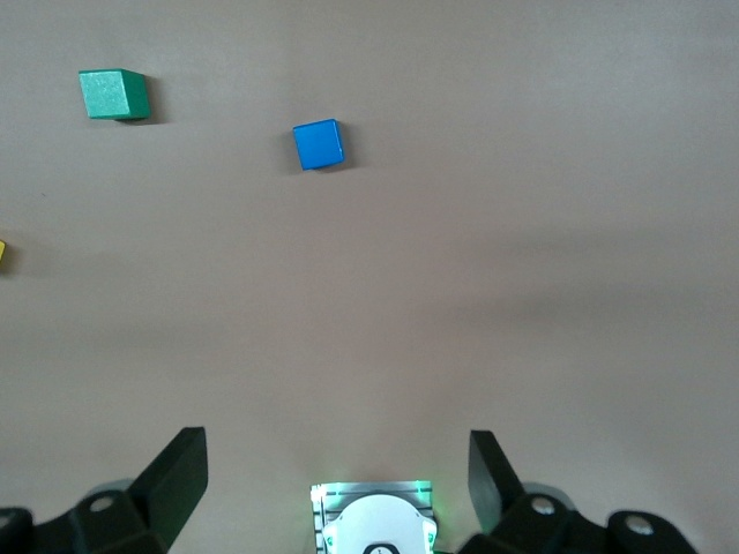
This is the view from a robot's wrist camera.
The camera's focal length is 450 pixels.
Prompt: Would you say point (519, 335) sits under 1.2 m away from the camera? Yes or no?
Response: Yes.

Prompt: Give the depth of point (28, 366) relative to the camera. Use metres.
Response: Approximately 0.648 m.

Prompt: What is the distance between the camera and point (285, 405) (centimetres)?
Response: Approximately 67.4 cm.

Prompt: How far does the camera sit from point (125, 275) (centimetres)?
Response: Approximately 60.8 cm.

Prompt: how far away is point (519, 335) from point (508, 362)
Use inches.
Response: Approximately 1.8 in.

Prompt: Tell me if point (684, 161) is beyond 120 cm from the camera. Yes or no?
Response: No.

